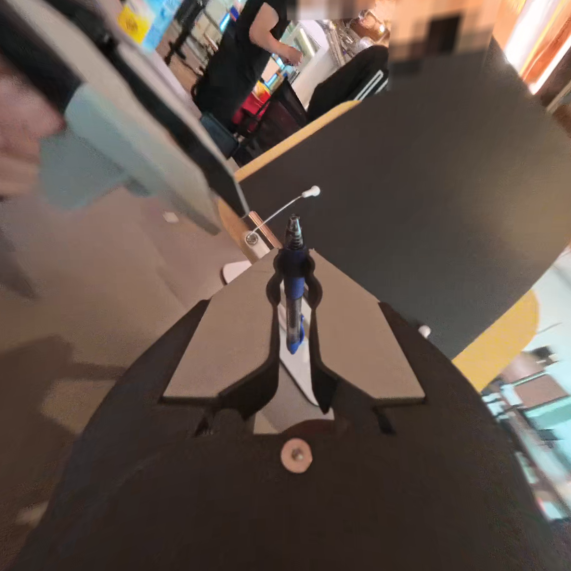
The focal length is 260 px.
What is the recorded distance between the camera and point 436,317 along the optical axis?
0.272 metres

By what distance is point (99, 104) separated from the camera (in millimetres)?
89

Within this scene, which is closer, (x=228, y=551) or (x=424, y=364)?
(x=228, y=551)

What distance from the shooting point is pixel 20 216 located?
203mm

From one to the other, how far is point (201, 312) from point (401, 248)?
24.8cm

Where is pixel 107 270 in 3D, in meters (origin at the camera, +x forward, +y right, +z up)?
(0.228, -0.150, 0.013)

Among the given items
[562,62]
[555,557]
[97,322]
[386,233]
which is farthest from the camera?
[562,62]

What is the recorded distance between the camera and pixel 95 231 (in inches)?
9.58

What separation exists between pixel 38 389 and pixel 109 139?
0.475 feet

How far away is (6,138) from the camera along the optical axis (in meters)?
0.126

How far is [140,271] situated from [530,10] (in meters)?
3.213

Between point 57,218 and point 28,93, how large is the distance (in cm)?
15.2

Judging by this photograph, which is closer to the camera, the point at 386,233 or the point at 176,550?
the point at 176,550

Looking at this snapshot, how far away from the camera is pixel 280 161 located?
0.926 ft

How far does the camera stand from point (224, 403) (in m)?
0.065

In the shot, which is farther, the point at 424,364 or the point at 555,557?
the point at 424,364

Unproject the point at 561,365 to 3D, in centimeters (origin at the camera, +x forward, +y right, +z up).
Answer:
(453.1, 495.3, -142.1)

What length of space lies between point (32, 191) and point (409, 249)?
0.349 m

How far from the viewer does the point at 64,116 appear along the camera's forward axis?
0.089m

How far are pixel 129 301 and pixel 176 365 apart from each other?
183mm

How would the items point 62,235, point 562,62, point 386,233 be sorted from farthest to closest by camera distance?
1. point 562,62
2. point 386,233
3. point 62,235

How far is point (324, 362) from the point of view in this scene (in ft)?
0.237

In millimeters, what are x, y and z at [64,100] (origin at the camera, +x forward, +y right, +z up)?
(87, -72, 61)
